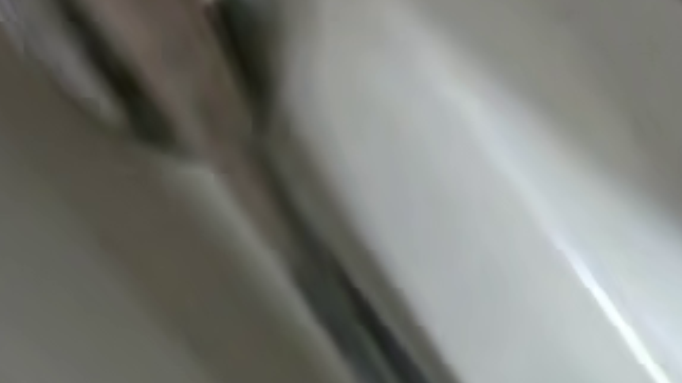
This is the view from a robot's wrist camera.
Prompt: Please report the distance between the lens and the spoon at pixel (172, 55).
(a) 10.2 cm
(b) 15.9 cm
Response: (b)

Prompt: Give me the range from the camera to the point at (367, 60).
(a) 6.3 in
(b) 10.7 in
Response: (a)

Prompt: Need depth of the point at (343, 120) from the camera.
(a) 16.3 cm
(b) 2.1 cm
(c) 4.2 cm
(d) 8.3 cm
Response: (a)

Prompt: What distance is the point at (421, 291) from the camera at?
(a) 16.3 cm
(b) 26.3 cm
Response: (a)

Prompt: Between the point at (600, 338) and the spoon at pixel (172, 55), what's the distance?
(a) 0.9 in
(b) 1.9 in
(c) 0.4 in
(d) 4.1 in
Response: (d)

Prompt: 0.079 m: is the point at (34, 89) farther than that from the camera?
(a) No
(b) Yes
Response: (b)

